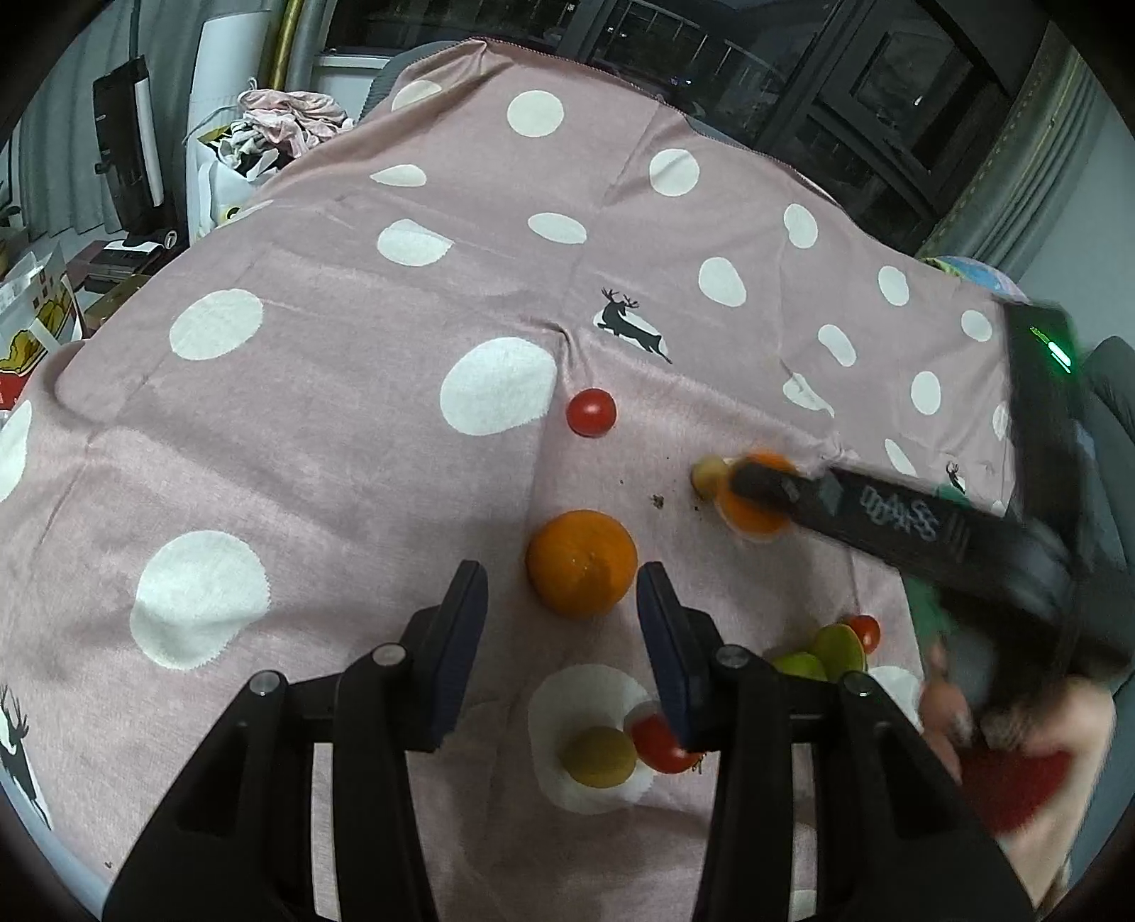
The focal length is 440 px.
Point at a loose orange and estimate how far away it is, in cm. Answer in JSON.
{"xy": [581, 562], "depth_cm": 16.3}
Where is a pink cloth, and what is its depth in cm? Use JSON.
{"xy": [320, 440], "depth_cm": 18.8}
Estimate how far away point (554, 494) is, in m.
0.222
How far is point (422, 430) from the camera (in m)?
0.211
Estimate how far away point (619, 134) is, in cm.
41.7
